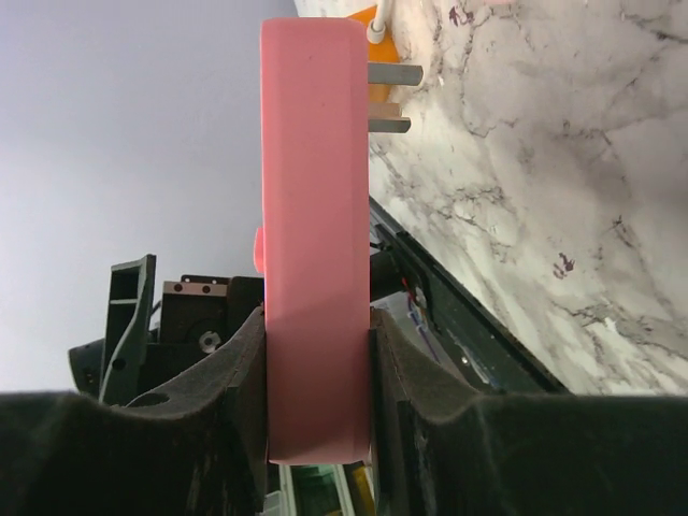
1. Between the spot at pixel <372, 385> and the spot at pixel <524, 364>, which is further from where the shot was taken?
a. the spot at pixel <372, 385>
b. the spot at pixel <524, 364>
b. the spot at pixel <524, 364>
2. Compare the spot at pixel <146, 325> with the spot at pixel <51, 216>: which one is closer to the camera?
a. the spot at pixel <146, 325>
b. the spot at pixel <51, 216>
a. the spot at pixel <146, 325>
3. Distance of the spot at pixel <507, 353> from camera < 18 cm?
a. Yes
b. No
b. No
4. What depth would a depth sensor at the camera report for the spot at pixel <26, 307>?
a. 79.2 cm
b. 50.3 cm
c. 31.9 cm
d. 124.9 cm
a. 79.2 cm
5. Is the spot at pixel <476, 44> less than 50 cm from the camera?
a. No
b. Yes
b. Yes
